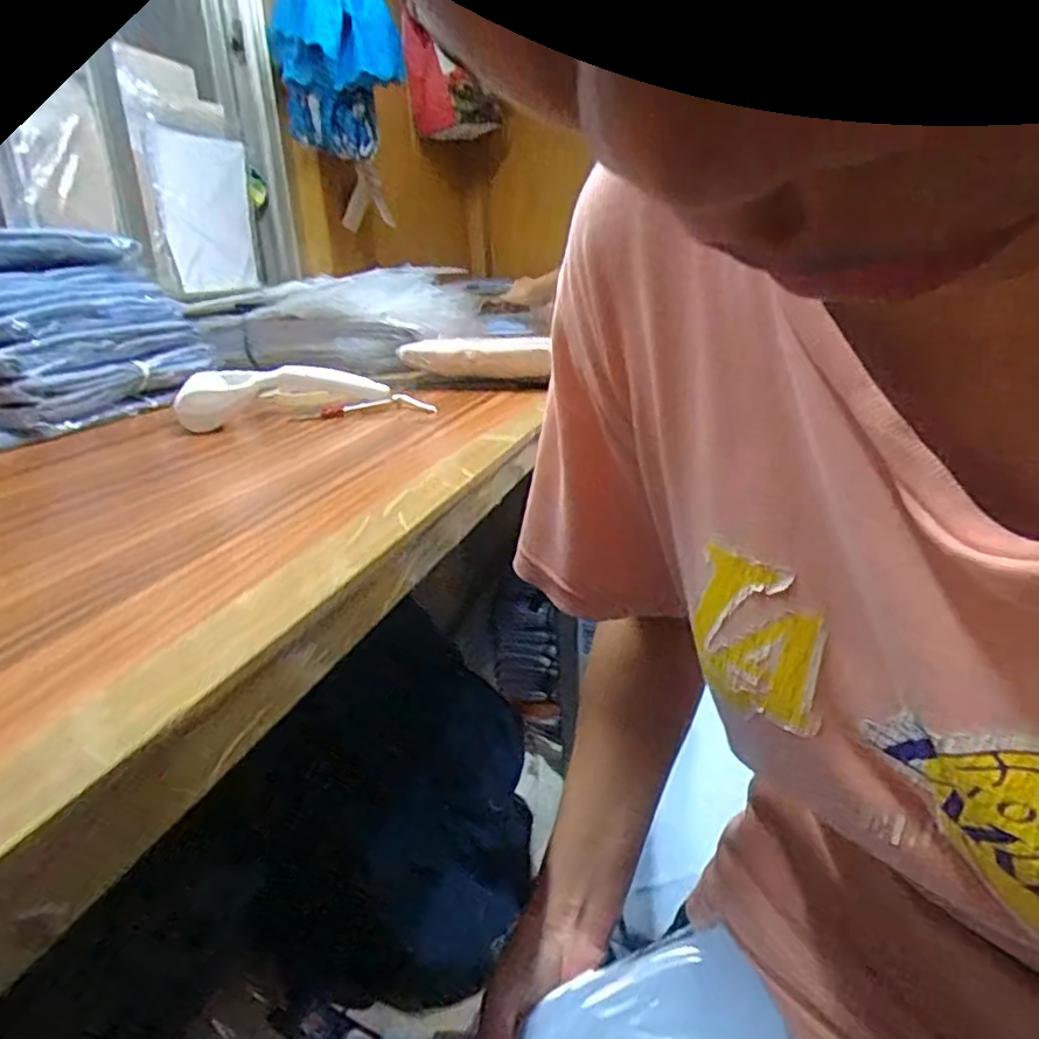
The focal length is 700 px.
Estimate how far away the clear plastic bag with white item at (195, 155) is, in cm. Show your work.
Edge pixels: (157, 54), (206, 297)
Physical span: about 42.1 cm
Span in pixels = sqrt((206 - 157)^2 + (297 - 54)^2) = 248 px
Distance = focal length * physical span / span in pixels = 700 * 42.1 / 248 = 118.8 cm
